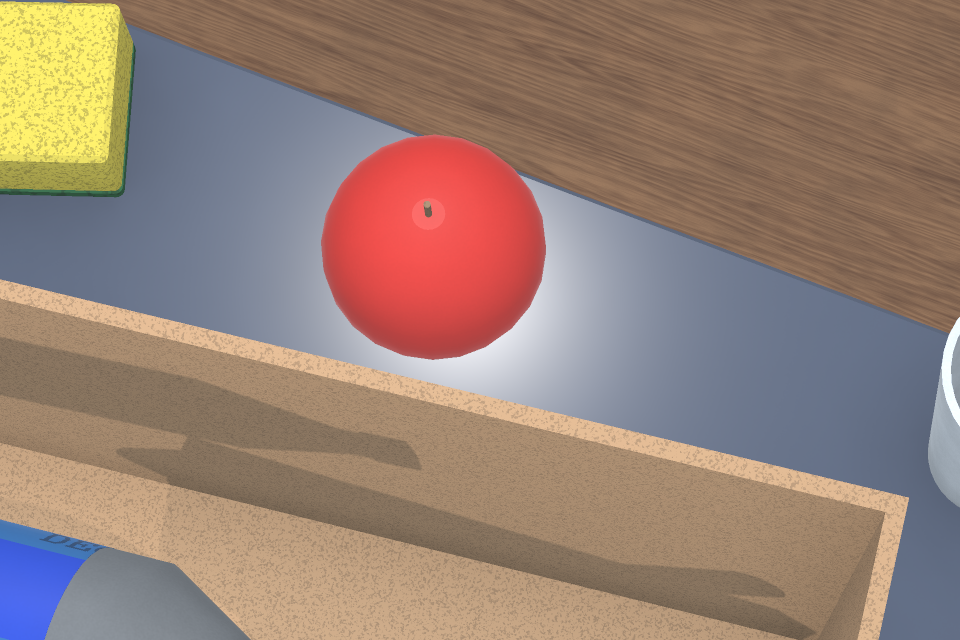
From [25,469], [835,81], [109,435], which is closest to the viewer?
[109,435]

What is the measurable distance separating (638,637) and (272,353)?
24.7cm

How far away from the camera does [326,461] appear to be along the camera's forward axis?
0.856 metres

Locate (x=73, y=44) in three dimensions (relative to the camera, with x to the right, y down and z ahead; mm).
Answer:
(-150, -102, 975)

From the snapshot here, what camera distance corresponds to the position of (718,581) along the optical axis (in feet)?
2.884

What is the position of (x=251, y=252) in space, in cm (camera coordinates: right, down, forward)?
(-8.6, -2.5, 99.2)

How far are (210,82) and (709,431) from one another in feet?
0.768

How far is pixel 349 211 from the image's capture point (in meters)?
0.927

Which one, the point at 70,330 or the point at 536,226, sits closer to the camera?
the point at 70,330

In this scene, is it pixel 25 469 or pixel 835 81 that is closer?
pixel 25 469

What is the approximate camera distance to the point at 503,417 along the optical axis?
0.743m

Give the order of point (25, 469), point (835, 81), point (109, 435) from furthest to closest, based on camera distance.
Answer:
point (835, 81) > point (25, 469) > point (109, 435)

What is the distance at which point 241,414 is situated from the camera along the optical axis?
82.2cm

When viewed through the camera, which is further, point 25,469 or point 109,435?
point 25,469

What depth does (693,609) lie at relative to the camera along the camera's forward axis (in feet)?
3.071

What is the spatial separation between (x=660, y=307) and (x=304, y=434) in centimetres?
20.1

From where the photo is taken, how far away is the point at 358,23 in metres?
2.021

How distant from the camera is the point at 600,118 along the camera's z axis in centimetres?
199.3

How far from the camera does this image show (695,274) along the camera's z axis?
98.4 centimetres

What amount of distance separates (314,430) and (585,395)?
7.05 inches

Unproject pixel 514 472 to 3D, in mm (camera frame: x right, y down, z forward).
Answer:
(11, 46, 802)

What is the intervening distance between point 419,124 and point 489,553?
1.088 m

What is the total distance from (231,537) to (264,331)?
0.261 ft
